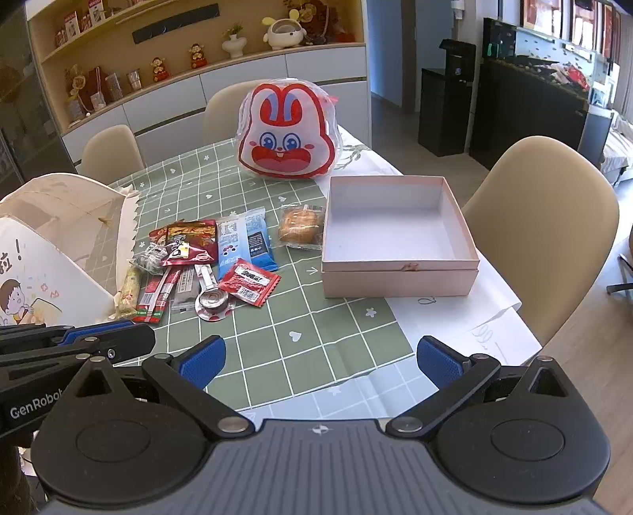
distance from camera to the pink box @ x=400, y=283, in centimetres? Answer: 36.7 cm
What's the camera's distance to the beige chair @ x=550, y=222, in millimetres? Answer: 514 mm
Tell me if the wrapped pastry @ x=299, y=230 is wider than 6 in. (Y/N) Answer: N
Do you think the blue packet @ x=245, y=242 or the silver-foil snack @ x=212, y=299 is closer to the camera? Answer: the silver-foil snack
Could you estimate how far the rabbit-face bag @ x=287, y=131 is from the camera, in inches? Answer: 20.8 in
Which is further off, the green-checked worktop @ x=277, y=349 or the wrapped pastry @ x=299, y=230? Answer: the wrapped pastry
